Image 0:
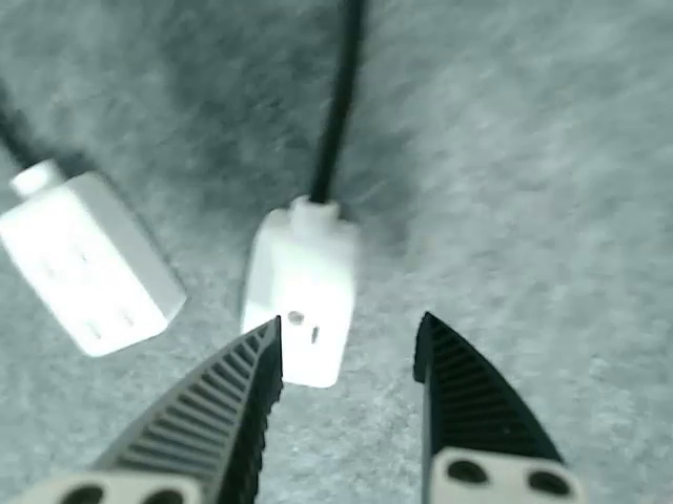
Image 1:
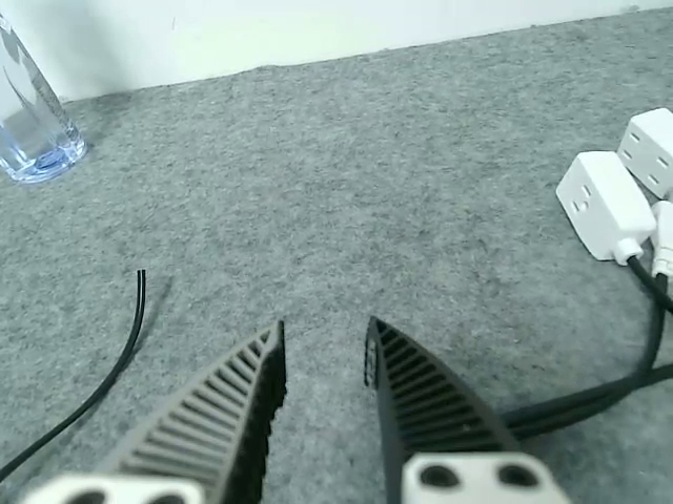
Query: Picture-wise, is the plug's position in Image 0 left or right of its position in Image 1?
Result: Left
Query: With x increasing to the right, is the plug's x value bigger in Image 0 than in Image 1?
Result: No
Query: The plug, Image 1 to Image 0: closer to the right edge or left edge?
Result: Left edge
